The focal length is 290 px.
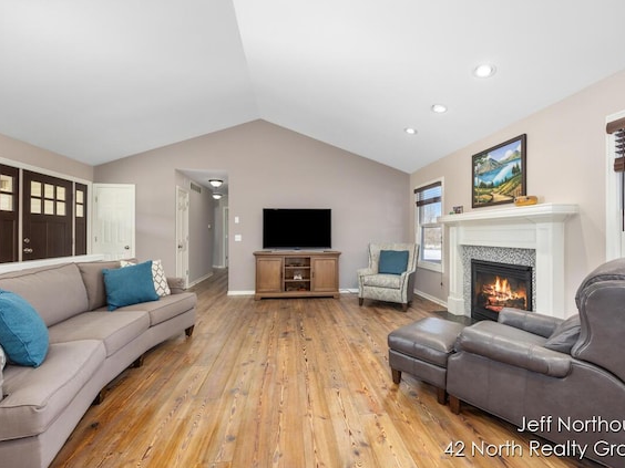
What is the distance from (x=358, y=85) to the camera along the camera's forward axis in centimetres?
325

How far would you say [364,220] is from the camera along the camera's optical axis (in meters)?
5.53

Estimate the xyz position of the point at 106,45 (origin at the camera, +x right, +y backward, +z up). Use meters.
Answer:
(-1.88, -2.69, 1.73)

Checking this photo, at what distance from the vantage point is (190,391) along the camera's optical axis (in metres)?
2.09

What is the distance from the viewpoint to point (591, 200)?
230cm

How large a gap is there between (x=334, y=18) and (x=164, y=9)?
142cm

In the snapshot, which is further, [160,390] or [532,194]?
[532,194]

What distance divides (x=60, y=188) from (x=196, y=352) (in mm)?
3734

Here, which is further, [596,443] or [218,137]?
[218,137]

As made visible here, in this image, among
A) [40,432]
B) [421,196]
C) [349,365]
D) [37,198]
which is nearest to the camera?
[40,432]

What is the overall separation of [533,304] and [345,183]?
138 inches

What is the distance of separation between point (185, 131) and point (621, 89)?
5.27m

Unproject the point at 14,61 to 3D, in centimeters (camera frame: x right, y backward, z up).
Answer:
(-265, -262, 154)

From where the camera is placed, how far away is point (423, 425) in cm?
171

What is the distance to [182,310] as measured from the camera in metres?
2.91

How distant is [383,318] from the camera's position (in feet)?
12.7

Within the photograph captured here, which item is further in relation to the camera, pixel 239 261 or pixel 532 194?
pixel 239 261

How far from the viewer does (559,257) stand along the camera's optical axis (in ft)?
8.29

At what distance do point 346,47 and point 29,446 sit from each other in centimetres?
333

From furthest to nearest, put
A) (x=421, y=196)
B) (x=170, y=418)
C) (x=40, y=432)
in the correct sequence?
(x=421, y=196) > (x=170, y=418) > (x=40, y=432)

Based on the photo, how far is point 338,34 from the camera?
253 centimetres

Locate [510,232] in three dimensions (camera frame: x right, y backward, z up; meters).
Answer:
(2.08, -3.04, 0.01)

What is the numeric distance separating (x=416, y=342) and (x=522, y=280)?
71.9 inches
